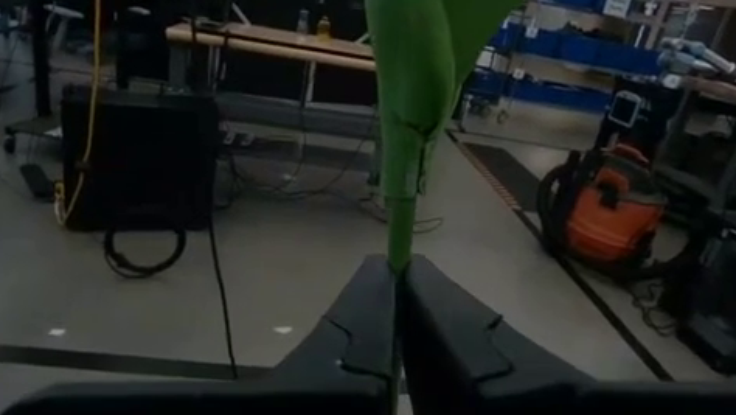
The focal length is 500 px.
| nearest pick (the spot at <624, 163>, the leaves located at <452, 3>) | the leaves located at <452, 3> |
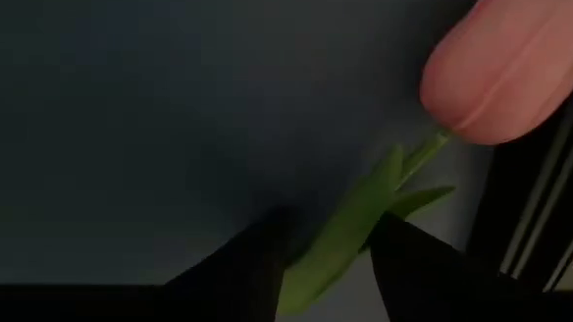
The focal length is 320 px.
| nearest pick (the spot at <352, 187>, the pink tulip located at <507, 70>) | the pink tulip located at <507, 70> |
